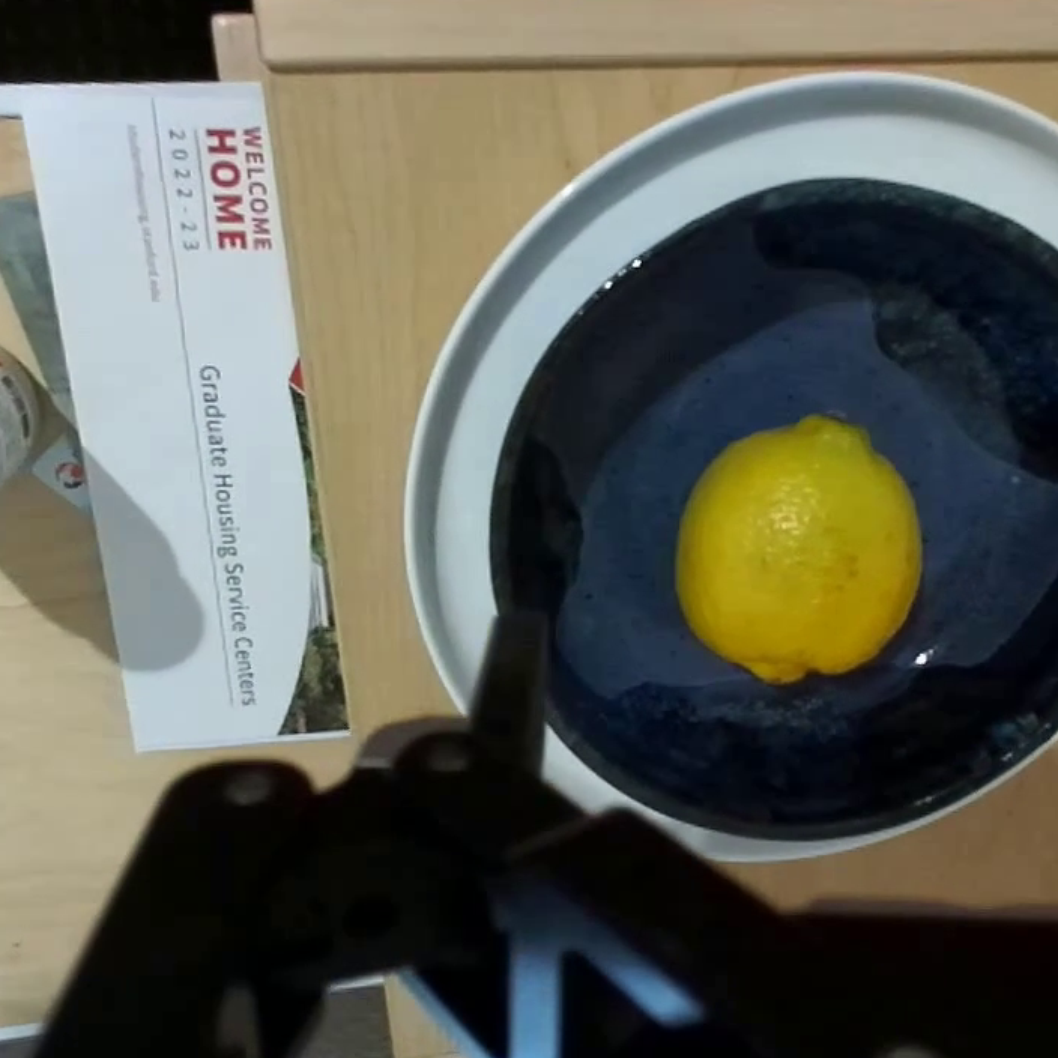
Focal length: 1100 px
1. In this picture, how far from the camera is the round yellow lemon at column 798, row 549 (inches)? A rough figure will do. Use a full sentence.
From the viewpoint of this photo, the round yellow lemon at column 798, row 549 is 12 in away.
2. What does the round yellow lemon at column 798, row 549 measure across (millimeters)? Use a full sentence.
The real-world width of the round yellow lemon at column 798, row 549 is close to 68 mm.
